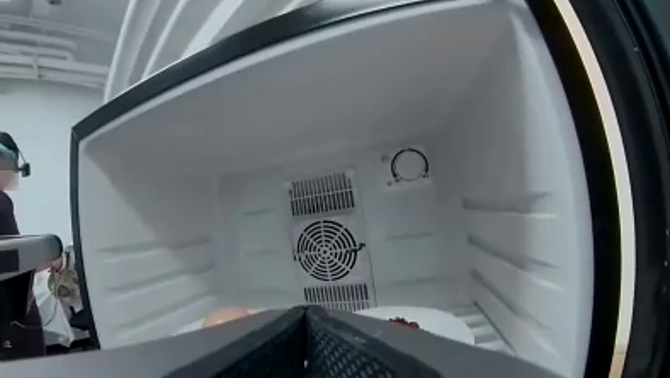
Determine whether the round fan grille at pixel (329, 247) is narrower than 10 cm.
Yes
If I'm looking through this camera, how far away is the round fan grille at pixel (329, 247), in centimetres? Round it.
33 cm
